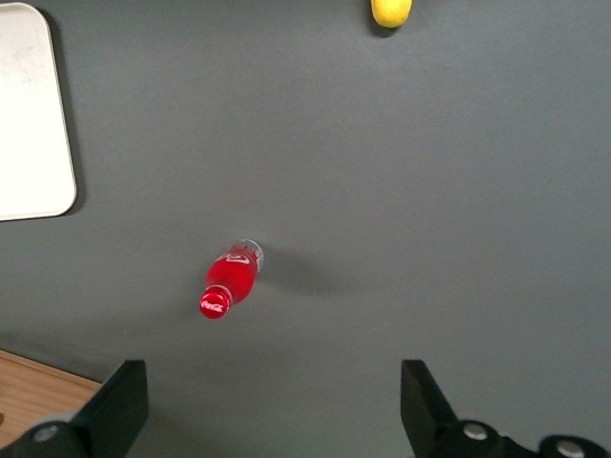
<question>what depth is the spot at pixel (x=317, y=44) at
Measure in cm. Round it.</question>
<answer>about 54 centimeters</answer>
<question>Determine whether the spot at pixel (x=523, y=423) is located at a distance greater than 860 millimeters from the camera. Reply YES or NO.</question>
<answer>NO</answer>
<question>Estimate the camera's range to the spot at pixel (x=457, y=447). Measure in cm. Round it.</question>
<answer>about 9 centimeters</answer>
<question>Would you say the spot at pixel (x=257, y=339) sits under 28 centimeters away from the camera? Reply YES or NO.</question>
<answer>NO</answer>
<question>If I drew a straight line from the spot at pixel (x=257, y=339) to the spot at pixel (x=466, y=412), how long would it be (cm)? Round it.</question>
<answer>about 33 centimeters</answer>
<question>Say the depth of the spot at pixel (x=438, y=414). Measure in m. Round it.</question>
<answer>about 0.11 meters</answer>
